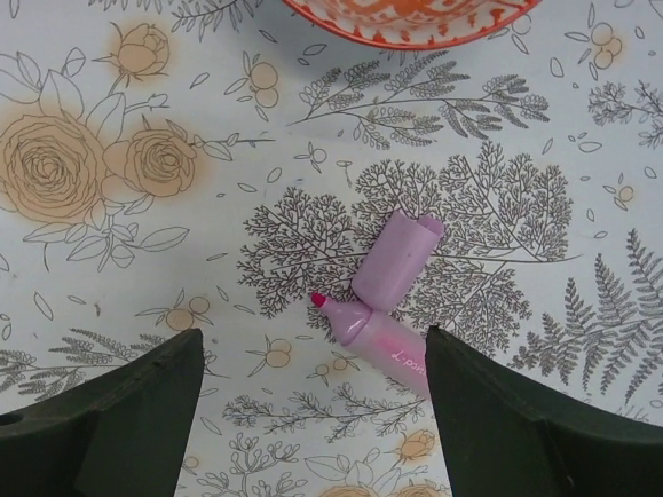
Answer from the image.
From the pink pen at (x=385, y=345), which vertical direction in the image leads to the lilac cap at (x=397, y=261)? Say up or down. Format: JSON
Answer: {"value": "up"}
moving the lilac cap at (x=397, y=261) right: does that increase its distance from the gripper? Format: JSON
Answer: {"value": true}
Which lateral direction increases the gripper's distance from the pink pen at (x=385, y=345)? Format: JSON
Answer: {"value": "left"}
